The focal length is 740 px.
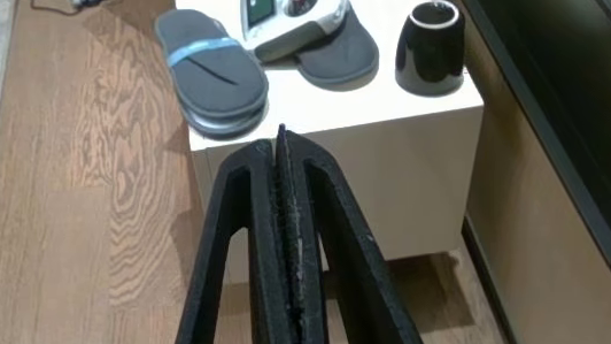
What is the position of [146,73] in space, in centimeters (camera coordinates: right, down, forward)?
(-37.3, -22.7, 165.4)

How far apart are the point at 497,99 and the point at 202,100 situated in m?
0.429

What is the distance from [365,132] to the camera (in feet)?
3.165

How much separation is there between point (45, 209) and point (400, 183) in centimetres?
71.7

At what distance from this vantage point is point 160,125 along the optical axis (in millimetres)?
1531

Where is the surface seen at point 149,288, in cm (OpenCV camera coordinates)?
(-27.7, 20.1, 124.9)

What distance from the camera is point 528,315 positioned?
1075 mm

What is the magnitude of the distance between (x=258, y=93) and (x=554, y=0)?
36.3 centimetres

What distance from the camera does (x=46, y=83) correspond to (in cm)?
163.8

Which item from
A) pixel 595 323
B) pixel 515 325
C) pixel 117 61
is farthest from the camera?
pixel 117 61

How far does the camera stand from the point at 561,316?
97.0 cm

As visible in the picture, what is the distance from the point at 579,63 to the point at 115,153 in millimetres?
932

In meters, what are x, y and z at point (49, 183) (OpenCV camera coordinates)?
(-0.519, 0.022, 1.421)

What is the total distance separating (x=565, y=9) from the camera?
0.870 metres

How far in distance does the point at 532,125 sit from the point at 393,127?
170mm

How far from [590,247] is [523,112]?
0.675 feet

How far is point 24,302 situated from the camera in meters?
1.232

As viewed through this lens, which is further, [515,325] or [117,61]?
[117,61]

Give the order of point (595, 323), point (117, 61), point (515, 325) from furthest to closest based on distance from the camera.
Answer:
1. point (117, 61)
2. point (515, 325)
3. point (595, 323)

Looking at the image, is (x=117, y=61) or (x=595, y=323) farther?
(x=117, y=61)

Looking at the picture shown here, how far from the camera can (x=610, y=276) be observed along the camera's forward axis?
843 millimetres

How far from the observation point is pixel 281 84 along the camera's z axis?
99.6 cm

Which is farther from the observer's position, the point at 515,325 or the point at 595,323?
the point at 515,325
